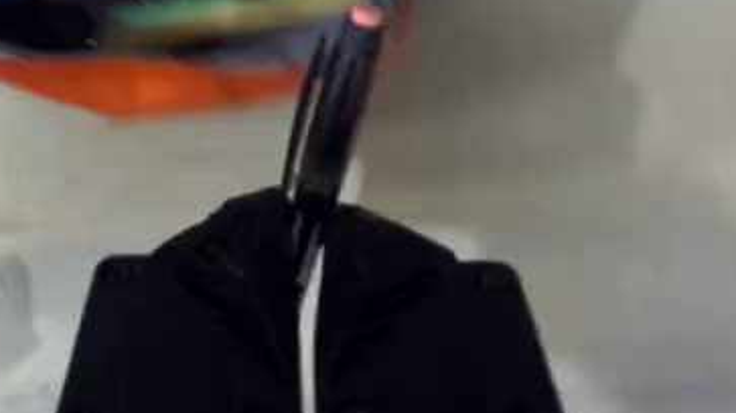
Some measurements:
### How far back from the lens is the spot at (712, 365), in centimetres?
34.7

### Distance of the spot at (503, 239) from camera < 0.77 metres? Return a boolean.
true

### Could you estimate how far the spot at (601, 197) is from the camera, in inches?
12.9

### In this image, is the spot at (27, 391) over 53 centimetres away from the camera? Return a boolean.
false

